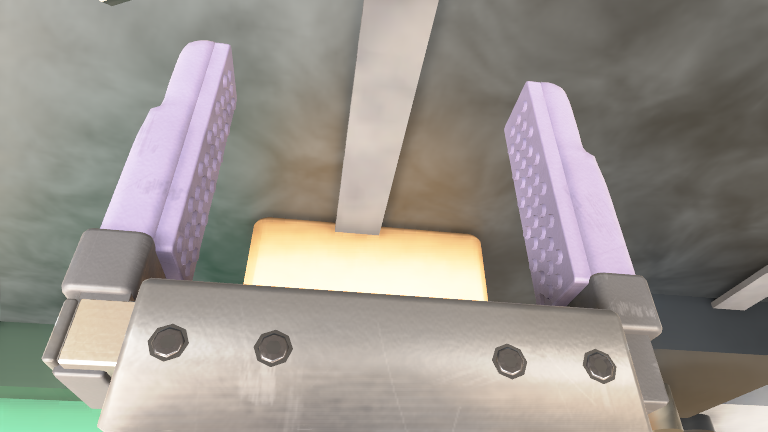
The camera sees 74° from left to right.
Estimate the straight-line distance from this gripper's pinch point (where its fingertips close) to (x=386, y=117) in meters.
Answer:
0.137

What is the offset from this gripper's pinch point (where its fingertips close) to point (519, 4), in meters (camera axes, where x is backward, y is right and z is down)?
(-0.095, 0.060, -0.060)

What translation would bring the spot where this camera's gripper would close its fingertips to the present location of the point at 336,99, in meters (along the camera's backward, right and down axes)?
(-0.139, -0.023, -0.029)

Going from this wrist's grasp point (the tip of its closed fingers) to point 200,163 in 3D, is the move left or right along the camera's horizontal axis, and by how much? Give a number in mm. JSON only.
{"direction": "left", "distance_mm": 33}

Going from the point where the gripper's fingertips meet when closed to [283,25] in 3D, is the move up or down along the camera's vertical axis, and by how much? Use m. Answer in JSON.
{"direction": "up", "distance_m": 0.054}

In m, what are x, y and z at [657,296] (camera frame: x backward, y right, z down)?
(-0.441, 0.235, 0.069)

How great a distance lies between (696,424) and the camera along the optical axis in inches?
23.48

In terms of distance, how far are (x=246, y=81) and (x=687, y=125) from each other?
0.236 metres

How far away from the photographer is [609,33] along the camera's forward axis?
0.766 feet

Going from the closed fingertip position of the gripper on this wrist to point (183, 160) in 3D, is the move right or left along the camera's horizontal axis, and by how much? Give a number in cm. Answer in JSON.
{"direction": "left", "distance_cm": 3.6}

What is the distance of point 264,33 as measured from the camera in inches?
9.20

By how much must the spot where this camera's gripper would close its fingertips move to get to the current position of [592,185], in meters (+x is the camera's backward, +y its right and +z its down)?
(0.022, 0.044, 0.025)

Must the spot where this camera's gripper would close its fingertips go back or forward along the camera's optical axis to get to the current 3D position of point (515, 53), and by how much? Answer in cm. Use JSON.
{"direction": "forward", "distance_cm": 11.6}

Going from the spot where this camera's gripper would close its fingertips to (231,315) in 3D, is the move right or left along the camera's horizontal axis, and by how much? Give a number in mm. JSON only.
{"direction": "left", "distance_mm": 19}

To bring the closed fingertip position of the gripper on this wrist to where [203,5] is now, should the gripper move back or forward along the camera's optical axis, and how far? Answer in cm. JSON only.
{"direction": "forward", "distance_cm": 9.6}

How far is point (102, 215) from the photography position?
13.74 inches

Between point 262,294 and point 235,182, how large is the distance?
0.263 m

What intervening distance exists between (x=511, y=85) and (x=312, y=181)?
0.132m

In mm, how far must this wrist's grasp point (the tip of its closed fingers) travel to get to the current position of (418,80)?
135

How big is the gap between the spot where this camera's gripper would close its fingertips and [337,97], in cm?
14.3
